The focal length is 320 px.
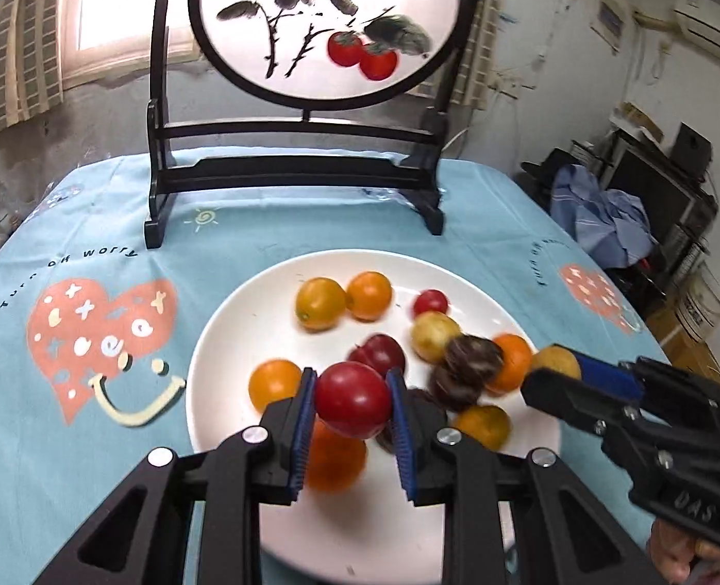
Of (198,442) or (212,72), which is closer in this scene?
(198,442)

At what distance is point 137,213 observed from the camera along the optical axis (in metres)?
0.31

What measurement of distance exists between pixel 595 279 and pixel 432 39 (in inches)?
15.72

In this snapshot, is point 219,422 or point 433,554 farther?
point 219,422

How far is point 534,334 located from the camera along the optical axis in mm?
286

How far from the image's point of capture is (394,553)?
129 millimetres

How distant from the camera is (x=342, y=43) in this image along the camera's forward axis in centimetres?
26.0

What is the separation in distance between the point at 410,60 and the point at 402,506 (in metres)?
0.40

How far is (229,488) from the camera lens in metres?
0.06

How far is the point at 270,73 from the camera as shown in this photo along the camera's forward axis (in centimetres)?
27.5

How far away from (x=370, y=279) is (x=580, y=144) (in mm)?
1479

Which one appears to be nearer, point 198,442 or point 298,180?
point 198,442

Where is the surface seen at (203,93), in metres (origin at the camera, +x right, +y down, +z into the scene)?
(-0.450, -0.581, 0.704)

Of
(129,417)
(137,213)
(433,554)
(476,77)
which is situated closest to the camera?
(433,554)

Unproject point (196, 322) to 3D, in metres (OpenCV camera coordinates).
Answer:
(-0.127, 0.024, 0.223)

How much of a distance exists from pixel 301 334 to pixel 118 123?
973mm

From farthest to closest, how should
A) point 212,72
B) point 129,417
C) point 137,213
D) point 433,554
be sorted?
point 212,72 > point 137,213 > point 129,417 > point 433,554

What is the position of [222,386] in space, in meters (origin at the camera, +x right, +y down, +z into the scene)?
(-0.086, 0.059, 0.180)

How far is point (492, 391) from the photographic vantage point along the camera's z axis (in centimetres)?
21.8

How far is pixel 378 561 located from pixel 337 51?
16.70 inches

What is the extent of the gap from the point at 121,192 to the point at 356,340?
15.33 inches

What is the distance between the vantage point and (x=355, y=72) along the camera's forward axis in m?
0.28

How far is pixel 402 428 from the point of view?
0.09m
